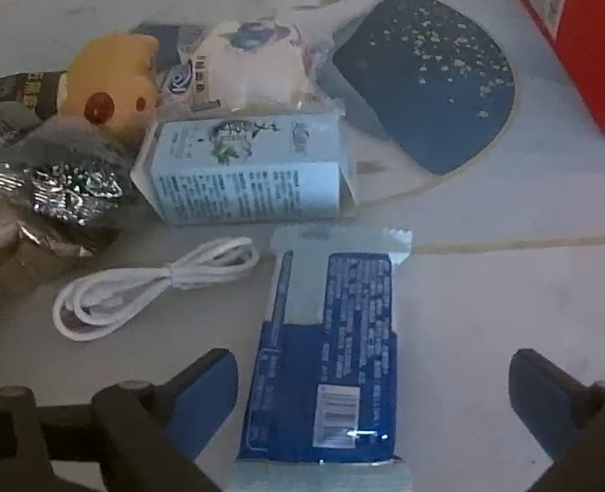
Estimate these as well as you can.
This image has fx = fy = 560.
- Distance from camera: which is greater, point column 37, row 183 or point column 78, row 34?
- point column 78, row 34
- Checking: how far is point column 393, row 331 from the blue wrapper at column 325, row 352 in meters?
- approximately 0.023 m
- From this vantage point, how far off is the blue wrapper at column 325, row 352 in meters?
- approximately 0.166 m
